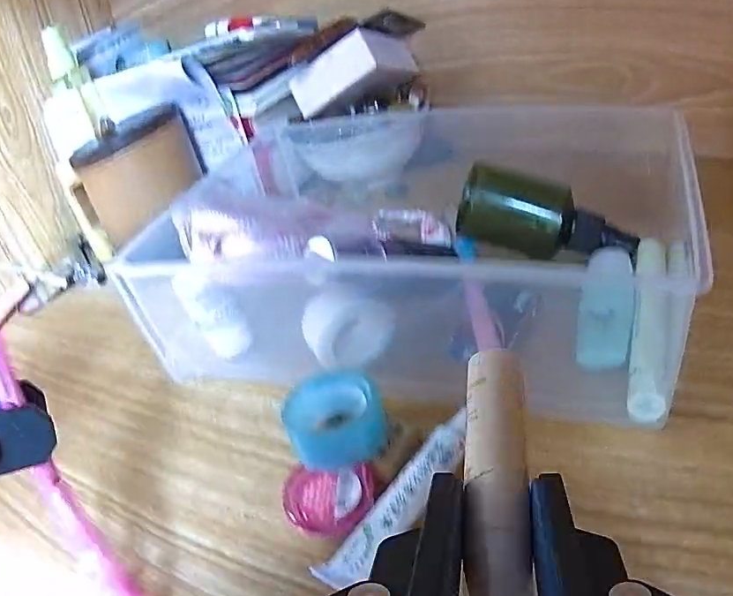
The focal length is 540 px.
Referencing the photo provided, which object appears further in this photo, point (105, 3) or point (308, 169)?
point (105, 3)

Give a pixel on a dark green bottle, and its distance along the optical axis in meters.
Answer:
[519,208], 0.260 meters

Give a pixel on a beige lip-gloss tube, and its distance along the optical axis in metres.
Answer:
(495, 462), 0.113 metres

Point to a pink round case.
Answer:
[323,495]

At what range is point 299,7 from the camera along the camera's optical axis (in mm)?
430

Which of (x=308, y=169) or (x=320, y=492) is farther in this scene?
(x=308, y=169)

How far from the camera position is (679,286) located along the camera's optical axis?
137 millimetres

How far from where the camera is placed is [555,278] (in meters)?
0.155

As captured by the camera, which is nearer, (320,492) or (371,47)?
(320,492)

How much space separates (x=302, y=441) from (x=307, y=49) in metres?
0.283

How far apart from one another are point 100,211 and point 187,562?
0.272 meters

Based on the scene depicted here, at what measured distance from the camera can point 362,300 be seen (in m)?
0.196

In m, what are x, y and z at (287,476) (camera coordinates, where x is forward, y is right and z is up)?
(0.217, -0.035, -0.072)

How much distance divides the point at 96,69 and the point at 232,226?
1.155ft

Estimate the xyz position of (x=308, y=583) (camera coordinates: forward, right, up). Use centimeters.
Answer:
(17.4, -2.5, -9.9)

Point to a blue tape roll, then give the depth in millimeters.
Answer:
(335,411), 203 millimeters

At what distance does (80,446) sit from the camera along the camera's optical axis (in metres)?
0.275

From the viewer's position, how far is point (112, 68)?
1.532ft

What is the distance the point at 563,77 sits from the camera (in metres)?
0.365

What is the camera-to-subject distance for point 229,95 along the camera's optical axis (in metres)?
0.378

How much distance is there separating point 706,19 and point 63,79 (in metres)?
0.478
